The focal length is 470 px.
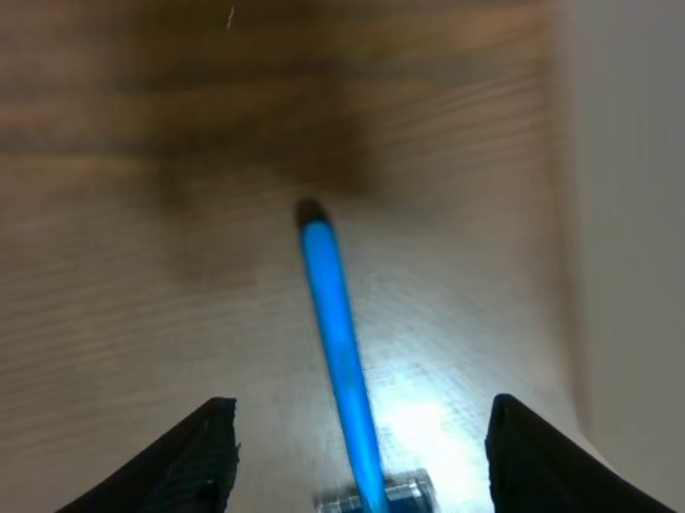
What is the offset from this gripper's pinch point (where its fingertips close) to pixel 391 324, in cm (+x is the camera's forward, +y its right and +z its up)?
(6.0, 1.6, 1.1)

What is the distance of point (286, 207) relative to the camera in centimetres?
14.4

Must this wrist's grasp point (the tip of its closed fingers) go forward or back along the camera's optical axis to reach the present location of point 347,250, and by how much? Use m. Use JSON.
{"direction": "forward", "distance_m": 0.053}

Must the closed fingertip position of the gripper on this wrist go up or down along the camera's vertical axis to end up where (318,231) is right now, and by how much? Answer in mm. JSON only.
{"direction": "up", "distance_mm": 41}

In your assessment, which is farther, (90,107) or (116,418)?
(116,418)

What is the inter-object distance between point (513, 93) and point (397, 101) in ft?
0.12

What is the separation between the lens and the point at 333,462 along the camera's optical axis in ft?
0.54

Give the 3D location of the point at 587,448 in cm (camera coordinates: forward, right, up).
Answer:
(17.0, 9.1, -7.2)

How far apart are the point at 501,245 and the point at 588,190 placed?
0.03m

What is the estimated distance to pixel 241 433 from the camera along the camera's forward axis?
0.16 metres

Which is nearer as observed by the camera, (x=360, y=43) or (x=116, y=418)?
(x=360, y=43)

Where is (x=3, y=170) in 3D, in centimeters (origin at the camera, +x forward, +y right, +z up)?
(13.7, -10.0, 2.5)

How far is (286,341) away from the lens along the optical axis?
6.06 inches

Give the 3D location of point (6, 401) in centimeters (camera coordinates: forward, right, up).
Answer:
(15.2, -11.0, -4.7)

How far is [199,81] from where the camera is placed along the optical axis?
0.14 meters

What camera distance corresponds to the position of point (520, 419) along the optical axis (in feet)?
0.25

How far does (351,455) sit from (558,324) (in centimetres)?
8.3

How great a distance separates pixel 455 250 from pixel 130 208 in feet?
0.34

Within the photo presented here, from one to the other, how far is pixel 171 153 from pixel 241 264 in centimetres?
3.9

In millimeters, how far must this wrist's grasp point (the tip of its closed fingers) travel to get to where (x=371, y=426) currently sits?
58

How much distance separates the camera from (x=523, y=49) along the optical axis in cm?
13.8

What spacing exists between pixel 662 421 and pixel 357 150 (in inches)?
6.00

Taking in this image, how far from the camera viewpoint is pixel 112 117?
5.33 inches

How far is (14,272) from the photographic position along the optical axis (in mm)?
143
